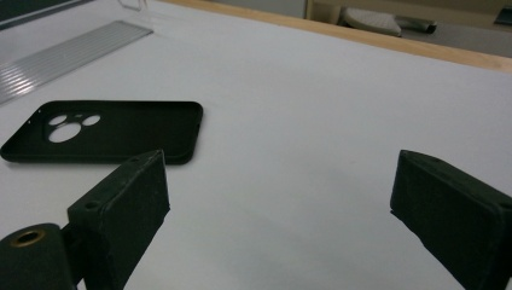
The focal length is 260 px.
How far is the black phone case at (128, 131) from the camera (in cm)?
24.8
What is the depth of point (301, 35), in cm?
38.8
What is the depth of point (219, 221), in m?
0.18
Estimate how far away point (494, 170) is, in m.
0.20
